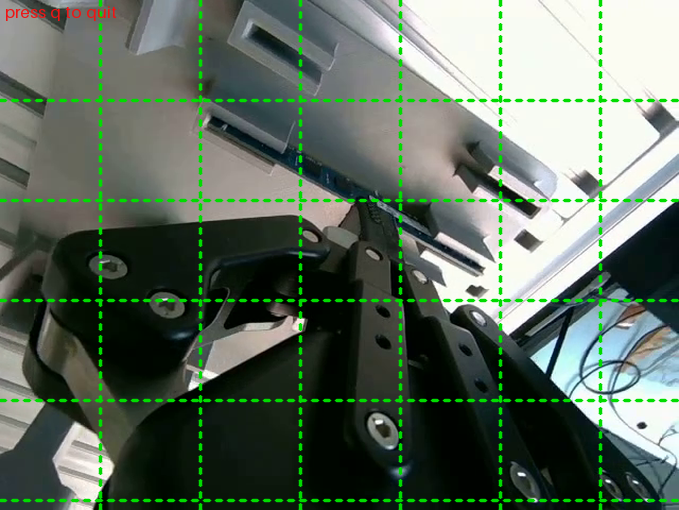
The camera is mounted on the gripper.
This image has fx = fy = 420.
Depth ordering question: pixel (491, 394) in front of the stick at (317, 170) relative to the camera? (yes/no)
Yes
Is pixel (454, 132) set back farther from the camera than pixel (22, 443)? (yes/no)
Yes
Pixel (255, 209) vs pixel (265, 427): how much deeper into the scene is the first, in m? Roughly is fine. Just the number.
0.14
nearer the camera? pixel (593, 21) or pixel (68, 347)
pixel (68, 347)
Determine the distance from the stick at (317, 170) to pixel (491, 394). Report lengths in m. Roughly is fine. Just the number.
0.12
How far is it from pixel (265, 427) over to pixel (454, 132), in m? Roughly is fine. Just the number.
0.16
